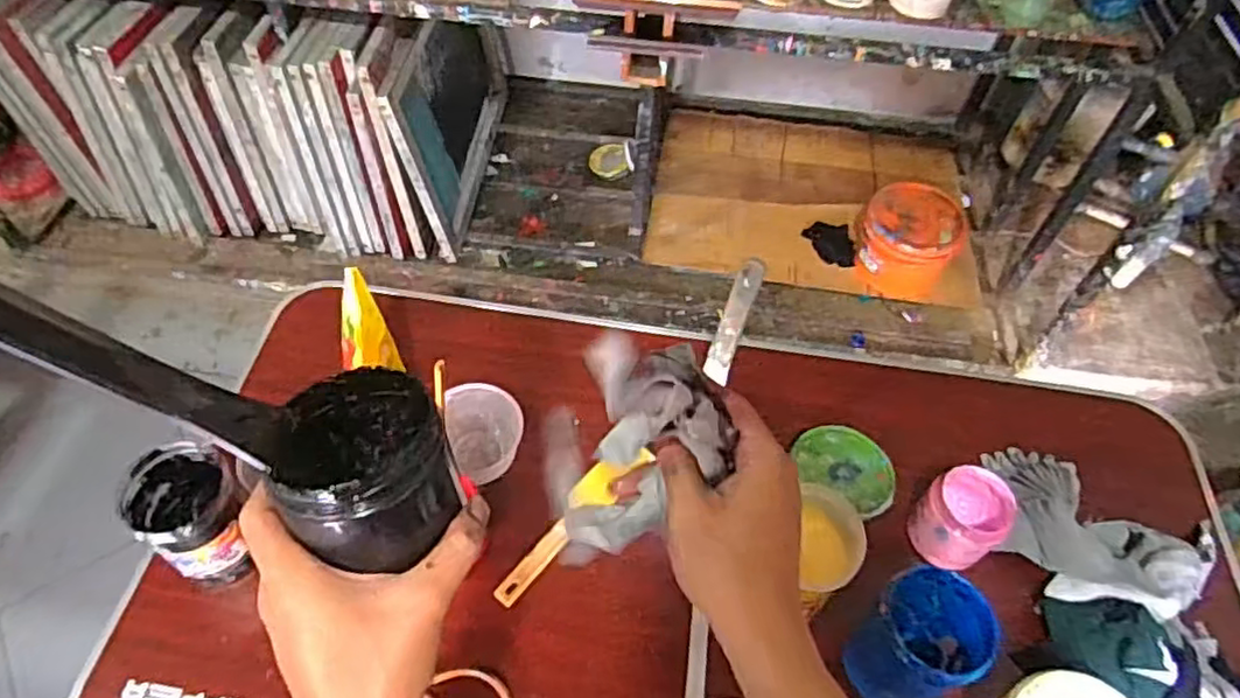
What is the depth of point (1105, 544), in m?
0.808
